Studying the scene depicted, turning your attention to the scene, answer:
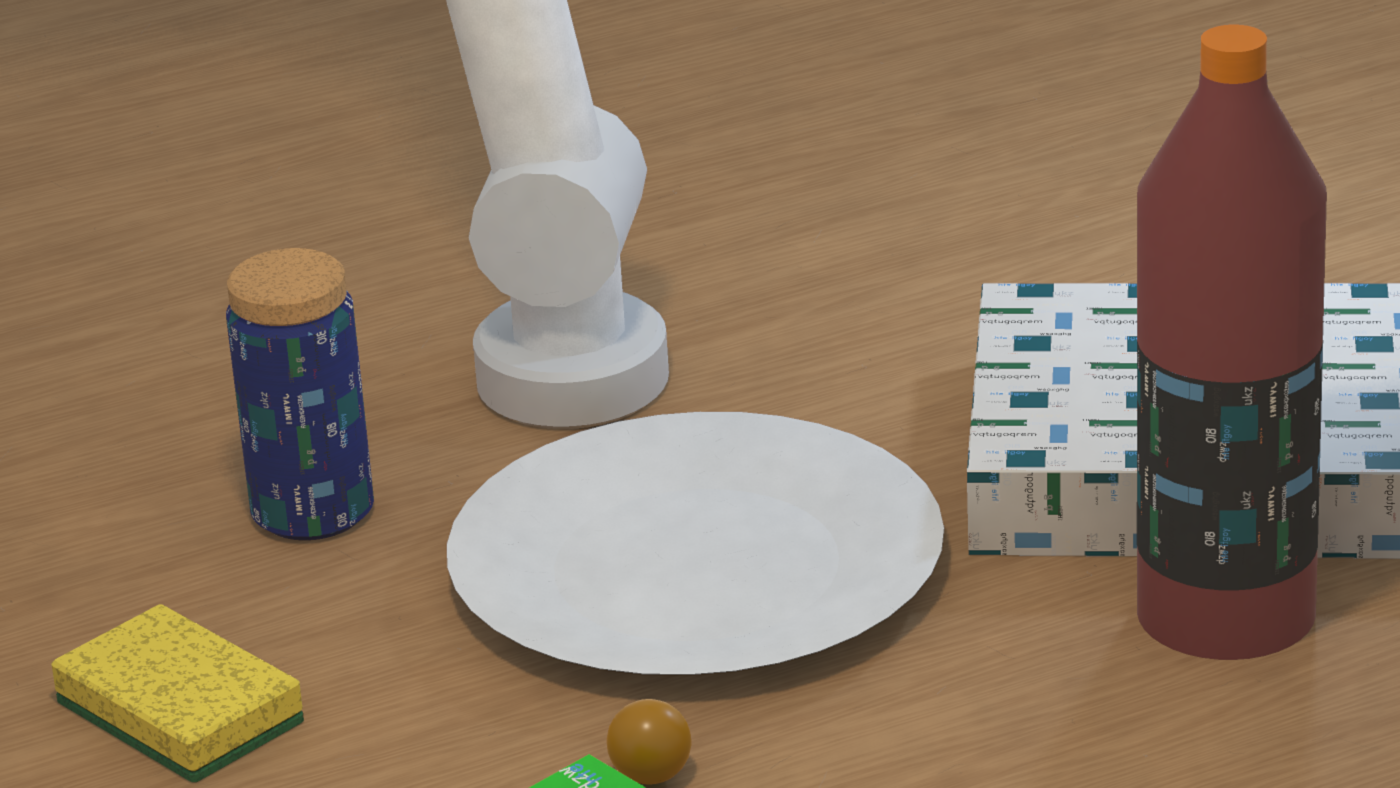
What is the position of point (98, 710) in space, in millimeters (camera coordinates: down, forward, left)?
(153, 1986, 291)

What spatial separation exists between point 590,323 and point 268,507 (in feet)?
0.689

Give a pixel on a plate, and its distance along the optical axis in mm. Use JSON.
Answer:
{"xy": [695, 542], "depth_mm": 2106}

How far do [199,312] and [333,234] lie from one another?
0.375 ft

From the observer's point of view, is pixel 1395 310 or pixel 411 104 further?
pixel 411 104

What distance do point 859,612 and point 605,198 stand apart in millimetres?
285

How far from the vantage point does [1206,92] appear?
1.882 meters

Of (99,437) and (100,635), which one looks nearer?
(100,635)

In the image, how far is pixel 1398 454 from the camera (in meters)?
2.055

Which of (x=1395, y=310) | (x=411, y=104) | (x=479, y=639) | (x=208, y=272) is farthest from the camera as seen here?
(x=411, y=104)

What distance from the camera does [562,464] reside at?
215.8cm

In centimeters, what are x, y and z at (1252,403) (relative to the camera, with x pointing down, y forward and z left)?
(0.4, 192.3, -25.9)

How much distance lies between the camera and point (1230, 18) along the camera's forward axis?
2.634 meters

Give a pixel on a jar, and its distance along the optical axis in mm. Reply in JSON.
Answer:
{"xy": [299, 394], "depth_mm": 2086}

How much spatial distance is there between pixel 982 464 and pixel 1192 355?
0.600 ft

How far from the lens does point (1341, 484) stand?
204.6cm

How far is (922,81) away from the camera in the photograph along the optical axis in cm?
257.7

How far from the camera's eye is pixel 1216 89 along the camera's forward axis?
1877 mm

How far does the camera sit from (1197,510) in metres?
1.957
